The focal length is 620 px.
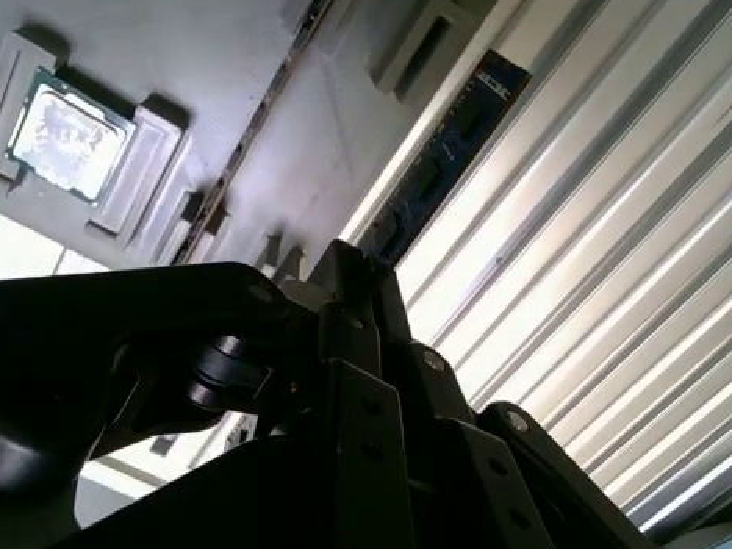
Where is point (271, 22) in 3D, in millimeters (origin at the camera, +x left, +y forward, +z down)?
(33, 214, -86)

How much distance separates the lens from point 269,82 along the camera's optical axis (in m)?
0.223

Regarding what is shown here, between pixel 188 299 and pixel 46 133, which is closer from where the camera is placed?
pixel 188 299

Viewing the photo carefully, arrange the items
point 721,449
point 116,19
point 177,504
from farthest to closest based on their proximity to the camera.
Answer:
1. point 721,449
2. point 116,19
3. point 177,504

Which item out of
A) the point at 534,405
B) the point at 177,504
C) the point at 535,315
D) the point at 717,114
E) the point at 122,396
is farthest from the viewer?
the point at 534,405

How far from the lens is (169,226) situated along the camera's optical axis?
0.241 metres

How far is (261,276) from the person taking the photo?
0.382 feet

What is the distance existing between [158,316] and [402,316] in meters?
0.061

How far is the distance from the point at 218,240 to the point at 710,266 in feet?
0.698

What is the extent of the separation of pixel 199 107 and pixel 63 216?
0.232 ft

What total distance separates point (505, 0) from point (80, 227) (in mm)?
180

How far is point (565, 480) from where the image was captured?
10.3 centimetres

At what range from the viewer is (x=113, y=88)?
0.220m

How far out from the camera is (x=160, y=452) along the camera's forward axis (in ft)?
1.020

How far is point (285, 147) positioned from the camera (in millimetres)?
234

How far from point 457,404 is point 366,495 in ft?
0.145

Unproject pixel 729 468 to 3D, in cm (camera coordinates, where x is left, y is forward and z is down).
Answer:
(-19.5, 33.5, 10.4)

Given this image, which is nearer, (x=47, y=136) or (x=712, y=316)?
(x=47, y=136)

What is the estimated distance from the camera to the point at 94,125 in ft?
0.705

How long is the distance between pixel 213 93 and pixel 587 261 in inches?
6.69

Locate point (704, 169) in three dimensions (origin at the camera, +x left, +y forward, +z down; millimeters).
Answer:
(-136, 257, -42)

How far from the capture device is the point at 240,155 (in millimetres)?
233

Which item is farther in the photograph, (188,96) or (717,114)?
(717,114)
